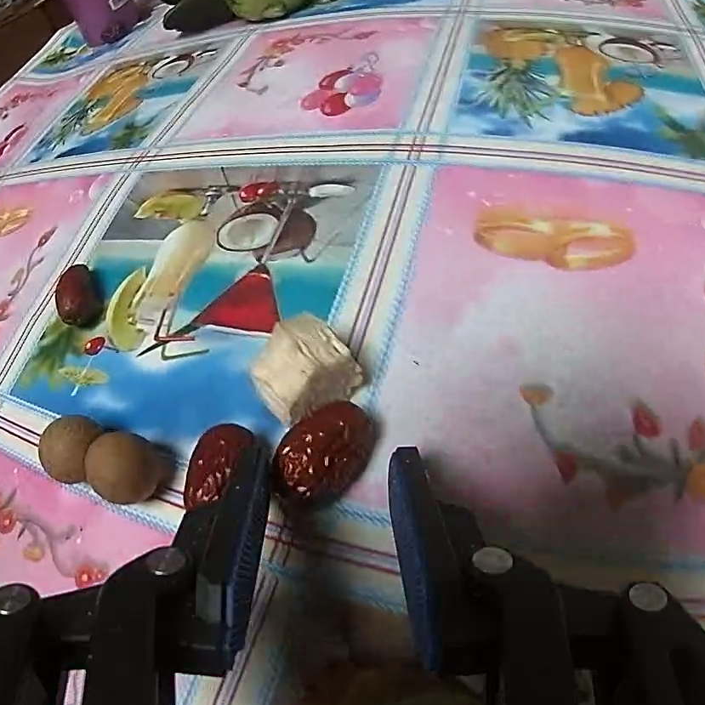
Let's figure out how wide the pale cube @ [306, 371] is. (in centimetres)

Approximately 2.5 cm

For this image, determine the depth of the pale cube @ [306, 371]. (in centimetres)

Approximately 12.6 cm

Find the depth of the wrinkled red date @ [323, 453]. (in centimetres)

Approximately 12.0 cm

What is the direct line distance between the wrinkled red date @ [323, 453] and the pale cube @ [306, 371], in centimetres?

Approximately 2.0 cm

